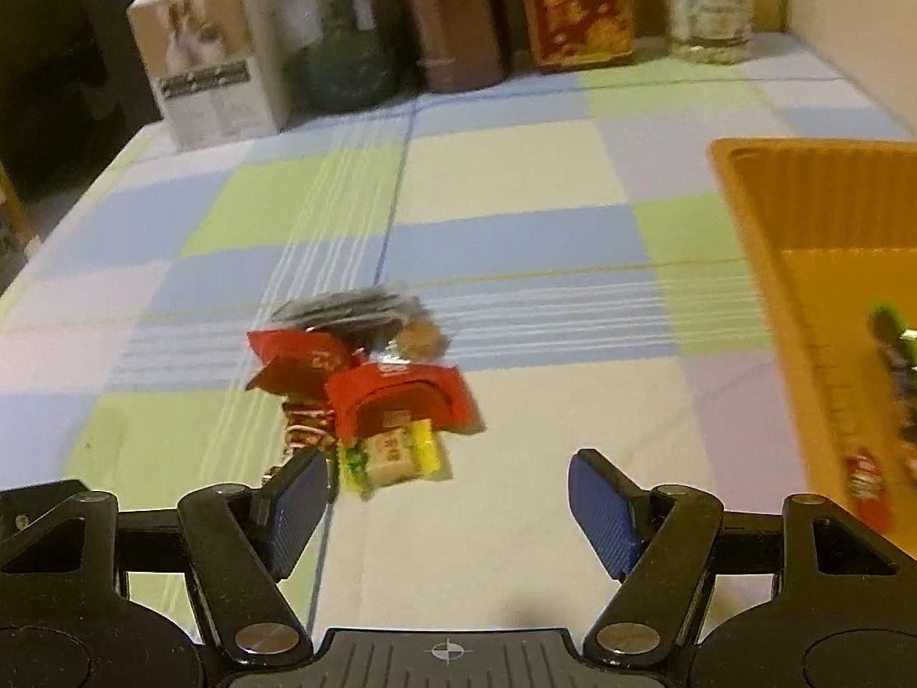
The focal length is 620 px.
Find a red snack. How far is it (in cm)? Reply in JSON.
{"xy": [372, 399], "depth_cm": 28.4}
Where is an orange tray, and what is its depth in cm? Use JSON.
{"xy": [849, 228], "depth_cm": 32.2}
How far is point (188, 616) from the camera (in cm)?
23.2
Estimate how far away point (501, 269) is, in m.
0.382
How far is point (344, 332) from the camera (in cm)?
33.8
